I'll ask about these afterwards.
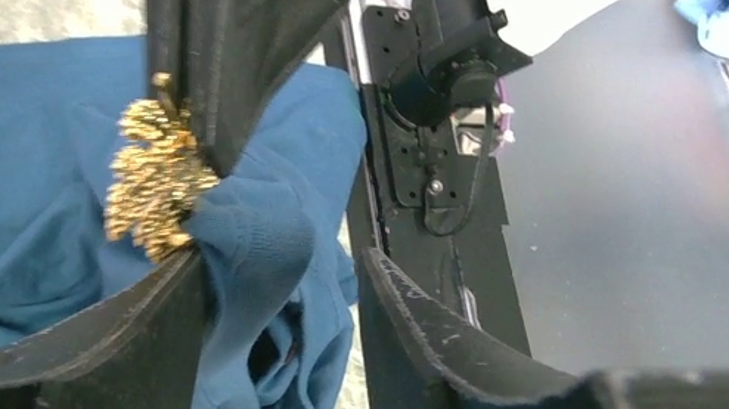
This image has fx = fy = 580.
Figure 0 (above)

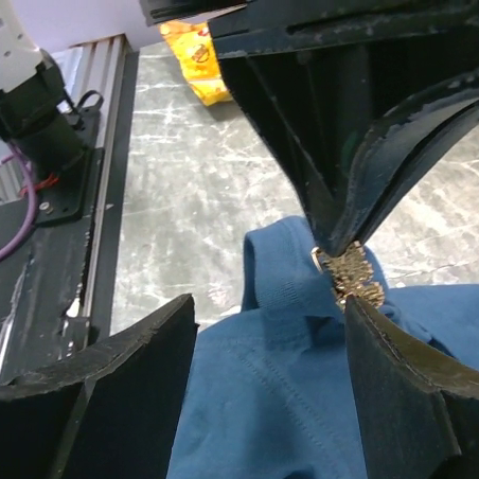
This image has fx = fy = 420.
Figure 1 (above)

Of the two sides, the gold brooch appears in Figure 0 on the left.
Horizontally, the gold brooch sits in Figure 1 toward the right.
